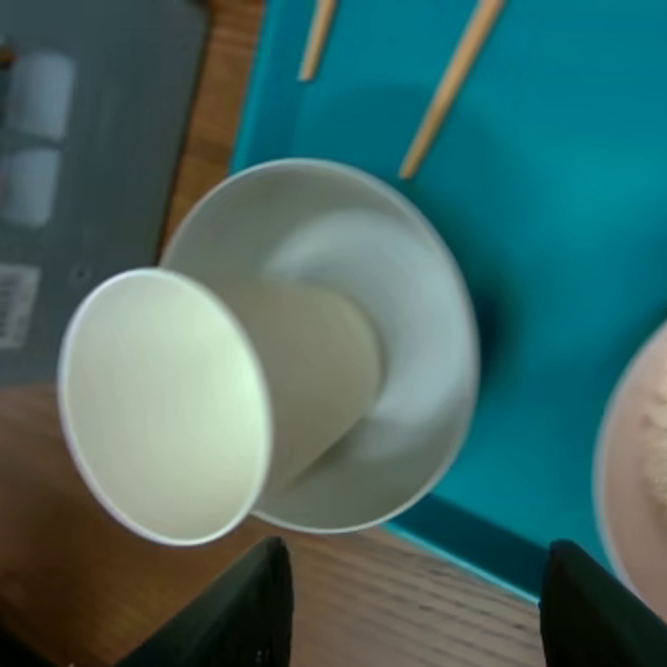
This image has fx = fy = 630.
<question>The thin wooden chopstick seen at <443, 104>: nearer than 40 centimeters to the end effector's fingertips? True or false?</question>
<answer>true</answer>
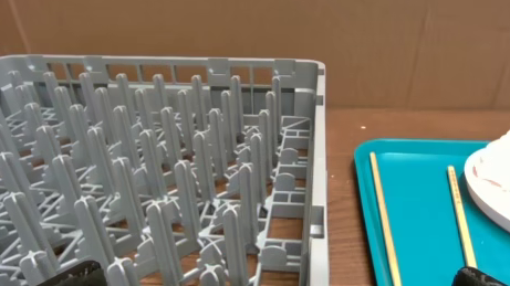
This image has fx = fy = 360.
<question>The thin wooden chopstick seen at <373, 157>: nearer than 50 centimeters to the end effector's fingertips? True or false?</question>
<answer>true</answer>
